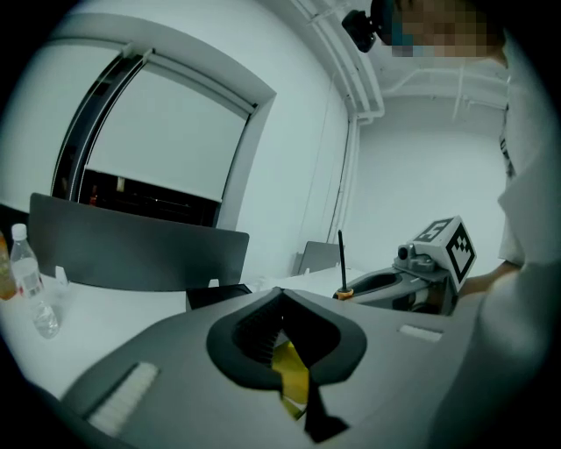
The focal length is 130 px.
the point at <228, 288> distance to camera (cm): 38.6
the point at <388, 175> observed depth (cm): 127.0
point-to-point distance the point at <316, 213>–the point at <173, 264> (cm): 99.9
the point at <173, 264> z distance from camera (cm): 34.2
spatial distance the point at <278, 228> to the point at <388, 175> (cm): 151.9
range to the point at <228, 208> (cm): 63.2
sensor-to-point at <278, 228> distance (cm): 75.8
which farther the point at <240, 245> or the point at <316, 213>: point at <316, 213>
